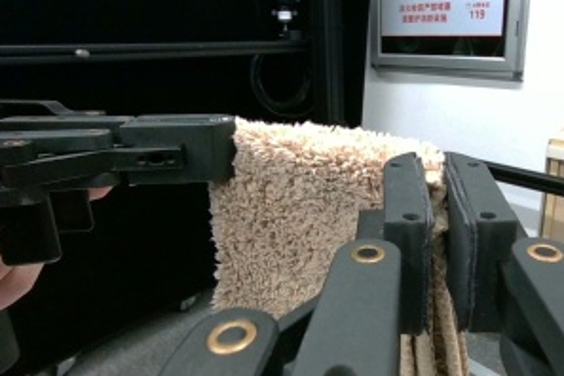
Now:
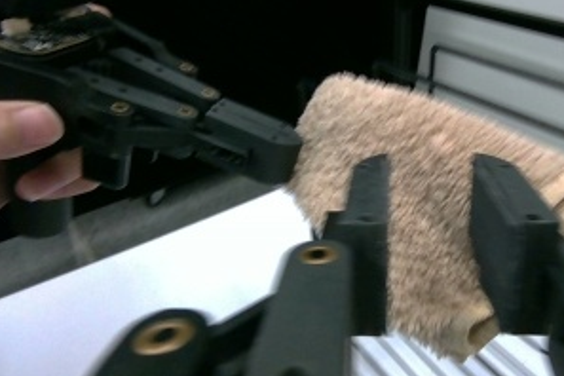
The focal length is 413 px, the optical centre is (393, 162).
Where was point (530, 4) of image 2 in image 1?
[450, 140]
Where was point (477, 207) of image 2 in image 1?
on the gripper
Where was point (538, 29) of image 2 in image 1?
hidden
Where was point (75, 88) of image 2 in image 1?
out of view
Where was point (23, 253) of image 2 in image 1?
out of view
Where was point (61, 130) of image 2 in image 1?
out of view
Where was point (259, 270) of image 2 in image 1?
out of view
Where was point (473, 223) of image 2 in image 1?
on the gripper
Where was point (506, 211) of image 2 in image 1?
on the gripper
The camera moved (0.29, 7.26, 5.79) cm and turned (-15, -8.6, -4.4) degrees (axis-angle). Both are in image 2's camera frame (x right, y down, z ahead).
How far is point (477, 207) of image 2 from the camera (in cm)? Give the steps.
Same point in image 1: it moves with the camera, so can't triangulate
Depth ≈ 9.6 cm
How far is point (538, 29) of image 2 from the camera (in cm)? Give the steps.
Same point in image 1: hidden, so can't triangulate
Depth ≈ 102.5 cm
